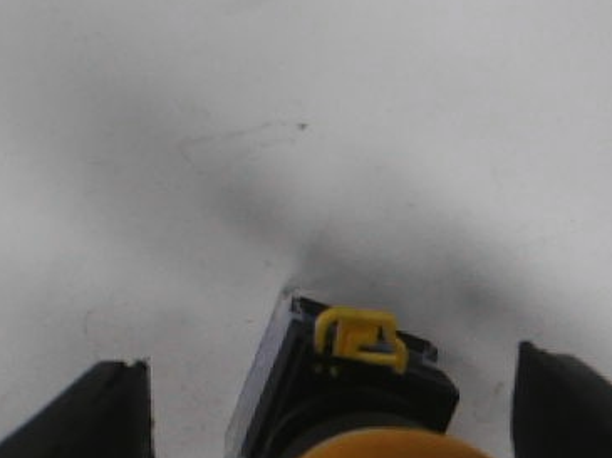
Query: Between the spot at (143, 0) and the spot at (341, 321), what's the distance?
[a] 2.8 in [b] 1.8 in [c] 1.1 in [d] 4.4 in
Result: [a] 2.8 in
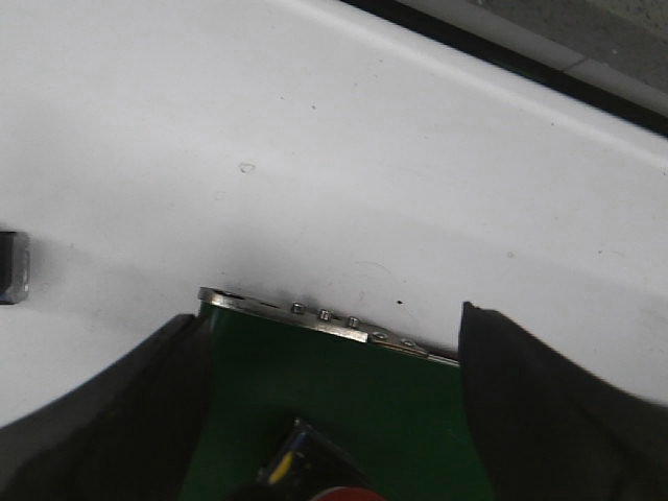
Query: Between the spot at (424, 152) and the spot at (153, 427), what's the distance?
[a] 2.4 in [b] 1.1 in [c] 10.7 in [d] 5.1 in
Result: [c] 10.7 in
